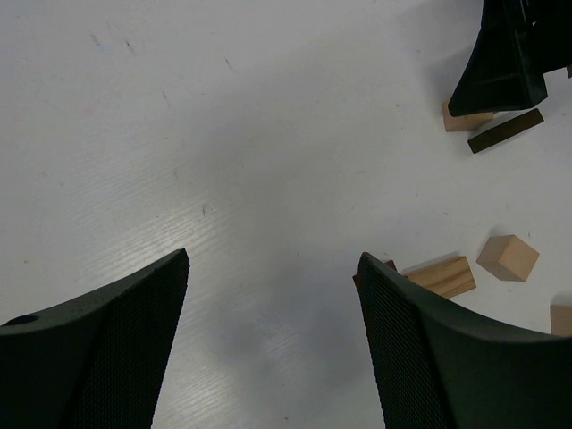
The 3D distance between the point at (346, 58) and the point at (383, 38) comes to 4.6 centimetres.
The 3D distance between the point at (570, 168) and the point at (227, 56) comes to 35.7 centimetres.
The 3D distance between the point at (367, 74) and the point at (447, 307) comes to 29.3 centimetres.
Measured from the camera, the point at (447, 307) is 8.8 centimetres away.
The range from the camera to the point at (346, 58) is 33.1 centimetres.
